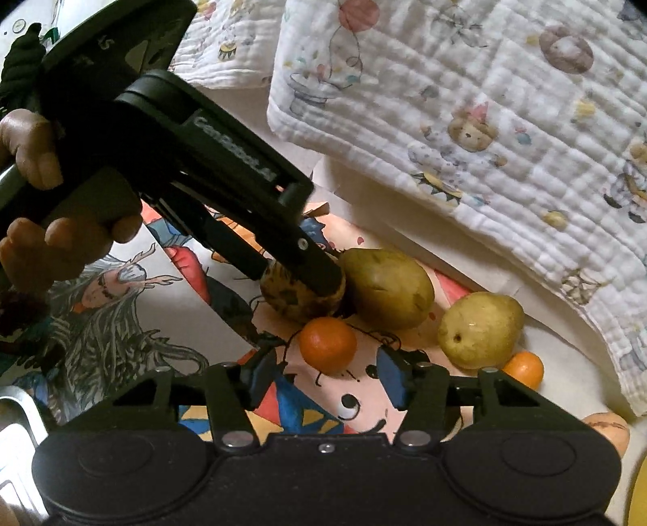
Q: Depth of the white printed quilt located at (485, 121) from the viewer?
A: 15.0 cm.
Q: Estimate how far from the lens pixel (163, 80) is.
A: 7.6 cm.
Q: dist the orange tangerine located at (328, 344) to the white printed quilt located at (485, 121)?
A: 16.7 cm.
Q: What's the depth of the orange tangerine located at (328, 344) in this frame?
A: 16.9 cm.
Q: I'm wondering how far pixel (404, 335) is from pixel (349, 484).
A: 17.8 cm.
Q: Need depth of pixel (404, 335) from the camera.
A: 21.3 cm.
